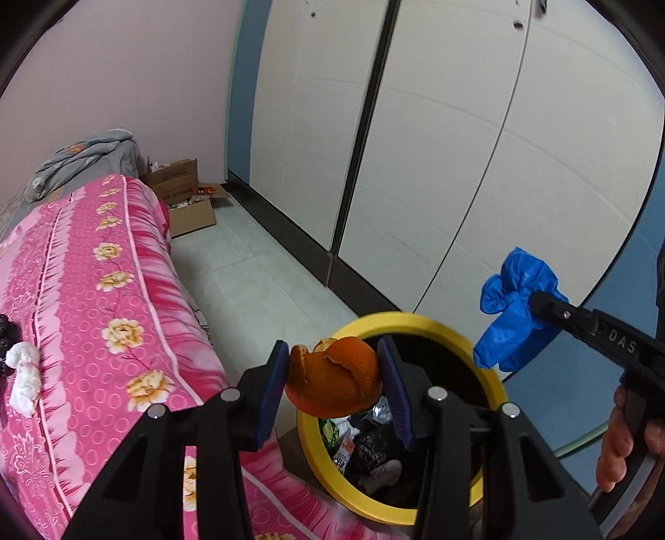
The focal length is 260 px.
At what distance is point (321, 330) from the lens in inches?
38.18

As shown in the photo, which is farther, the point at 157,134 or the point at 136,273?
the point at 157,134

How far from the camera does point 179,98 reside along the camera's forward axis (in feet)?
3.270

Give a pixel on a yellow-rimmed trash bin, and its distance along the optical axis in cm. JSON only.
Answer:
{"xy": [420, 322], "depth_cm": 34.1}

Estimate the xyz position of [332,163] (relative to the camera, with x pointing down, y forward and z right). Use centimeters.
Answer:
(-41.5, 82.0, 0.0)

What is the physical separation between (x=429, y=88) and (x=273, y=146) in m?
0.789

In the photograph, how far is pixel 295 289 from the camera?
3.626 feet

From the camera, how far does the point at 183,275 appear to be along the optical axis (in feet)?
3.388

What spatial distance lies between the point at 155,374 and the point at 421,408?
222 mm

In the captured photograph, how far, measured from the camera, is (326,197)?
0.911 meters

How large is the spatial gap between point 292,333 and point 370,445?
1.943 feet

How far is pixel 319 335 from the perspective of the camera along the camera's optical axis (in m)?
0.950

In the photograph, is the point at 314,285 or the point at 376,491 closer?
the point at 376,491

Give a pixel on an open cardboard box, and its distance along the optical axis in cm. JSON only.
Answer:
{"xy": [181, 196], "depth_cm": 119.5}

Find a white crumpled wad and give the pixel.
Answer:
(23, 378)

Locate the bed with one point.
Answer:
(83,291)

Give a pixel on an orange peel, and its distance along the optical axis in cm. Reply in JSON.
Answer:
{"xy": [335, 382], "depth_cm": 10.7}

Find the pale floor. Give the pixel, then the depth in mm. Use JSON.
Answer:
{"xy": [249, 274], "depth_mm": 1116}

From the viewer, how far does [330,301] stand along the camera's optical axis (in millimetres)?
1087

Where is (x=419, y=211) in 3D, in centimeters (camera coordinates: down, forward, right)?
(-19.5, 64.9, 23.9)

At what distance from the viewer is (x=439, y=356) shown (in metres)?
0.346

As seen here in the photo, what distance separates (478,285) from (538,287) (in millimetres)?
486

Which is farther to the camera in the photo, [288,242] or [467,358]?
[288,242]
